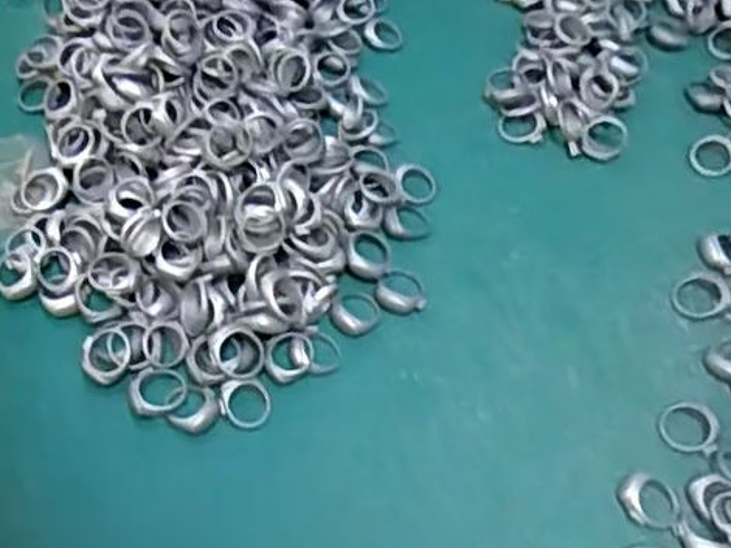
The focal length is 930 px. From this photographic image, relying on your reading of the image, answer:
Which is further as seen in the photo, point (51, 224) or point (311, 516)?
point (51, 224)

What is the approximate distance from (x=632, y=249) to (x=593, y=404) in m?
0.091

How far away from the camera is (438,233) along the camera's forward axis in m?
0.479

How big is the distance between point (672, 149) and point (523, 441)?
200 millimetres

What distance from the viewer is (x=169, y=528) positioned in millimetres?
371

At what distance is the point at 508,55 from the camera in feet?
1.794

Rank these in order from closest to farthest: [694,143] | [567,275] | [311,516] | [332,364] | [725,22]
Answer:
1. [311,516]
2. [332,364]
3. [567,275]
4. [694,143]
5. [725,22]

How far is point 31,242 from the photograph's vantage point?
1.402 feet

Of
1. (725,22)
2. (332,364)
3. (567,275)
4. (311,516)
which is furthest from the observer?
(725,22)

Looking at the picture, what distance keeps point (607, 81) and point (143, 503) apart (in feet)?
1.087

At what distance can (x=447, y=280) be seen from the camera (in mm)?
464

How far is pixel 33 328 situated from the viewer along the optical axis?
408mm

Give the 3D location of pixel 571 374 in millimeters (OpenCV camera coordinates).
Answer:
(89, 44, 446)

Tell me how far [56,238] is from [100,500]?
0.131 meters

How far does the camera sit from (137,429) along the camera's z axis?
1.285ft

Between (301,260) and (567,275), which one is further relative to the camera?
(567,275)

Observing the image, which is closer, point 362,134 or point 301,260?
point 301,260

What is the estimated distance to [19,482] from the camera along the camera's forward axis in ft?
1.212

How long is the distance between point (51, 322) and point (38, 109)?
0.139 meters

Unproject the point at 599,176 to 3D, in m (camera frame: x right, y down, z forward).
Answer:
(0.118, -0.052, 0.514)

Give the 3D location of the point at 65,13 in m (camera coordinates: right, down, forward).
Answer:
(-0.172, -0.149, 0.506)

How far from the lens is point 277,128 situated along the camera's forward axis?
18.11 inches

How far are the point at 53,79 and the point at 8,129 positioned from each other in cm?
3.7
